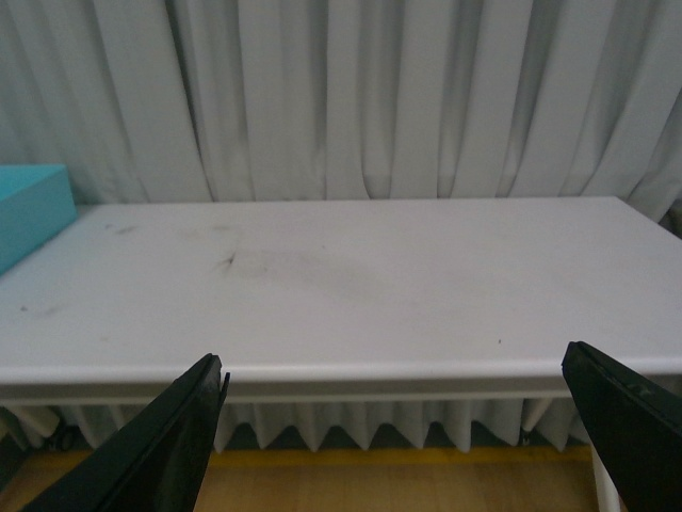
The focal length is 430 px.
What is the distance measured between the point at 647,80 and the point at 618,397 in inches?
30.84

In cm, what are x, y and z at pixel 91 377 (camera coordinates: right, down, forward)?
(-26.9, 12.4, 45.2)

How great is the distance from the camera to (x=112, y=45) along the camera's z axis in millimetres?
637

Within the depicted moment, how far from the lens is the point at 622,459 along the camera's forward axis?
83 mm

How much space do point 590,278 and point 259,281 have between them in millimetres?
459

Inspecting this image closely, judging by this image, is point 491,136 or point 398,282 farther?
point 491,136

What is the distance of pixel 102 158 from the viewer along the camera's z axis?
0.738 meters

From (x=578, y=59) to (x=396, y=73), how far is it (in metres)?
0.285

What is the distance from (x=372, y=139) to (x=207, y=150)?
286 millimetres

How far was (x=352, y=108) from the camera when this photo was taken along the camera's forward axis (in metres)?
0.681

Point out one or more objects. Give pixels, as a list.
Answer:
- teal bin (27, 208)

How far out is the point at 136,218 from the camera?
0.756 meters

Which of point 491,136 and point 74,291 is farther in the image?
point 491,136

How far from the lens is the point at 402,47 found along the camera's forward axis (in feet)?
2.084

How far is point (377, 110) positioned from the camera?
69.9cm

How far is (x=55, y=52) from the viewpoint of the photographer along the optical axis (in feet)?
2.144

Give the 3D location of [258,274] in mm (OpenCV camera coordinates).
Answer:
(-117, 19, 597)

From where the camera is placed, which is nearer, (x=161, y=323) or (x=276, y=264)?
(x=161, y=323)
